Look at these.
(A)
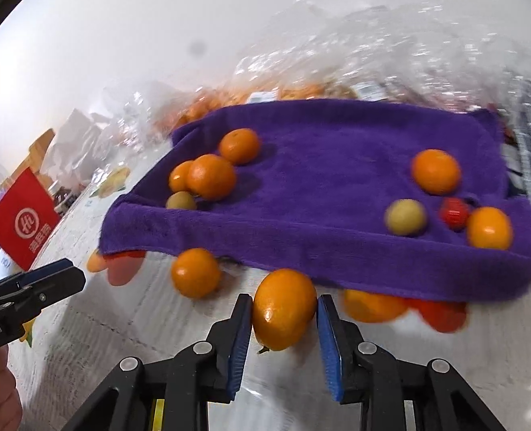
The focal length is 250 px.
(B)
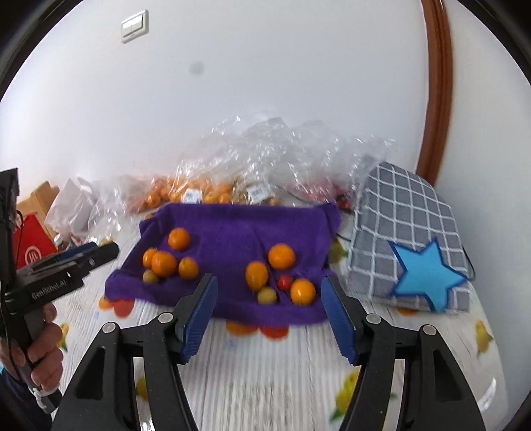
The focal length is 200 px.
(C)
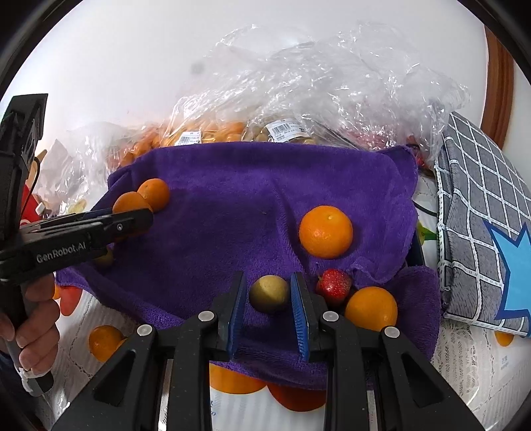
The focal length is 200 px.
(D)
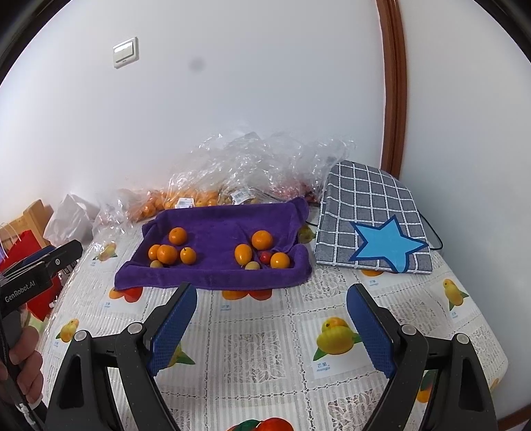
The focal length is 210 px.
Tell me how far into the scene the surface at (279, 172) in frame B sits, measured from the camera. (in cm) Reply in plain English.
42.7 cm or so.
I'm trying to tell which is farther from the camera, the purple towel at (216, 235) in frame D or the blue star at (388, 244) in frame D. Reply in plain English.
The more distant is the purple towel.
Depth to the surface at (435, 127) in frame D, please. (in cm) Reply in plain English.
About 39.0 cm.
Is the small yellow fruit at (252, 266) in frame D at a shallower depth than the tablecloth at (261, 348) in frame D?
no
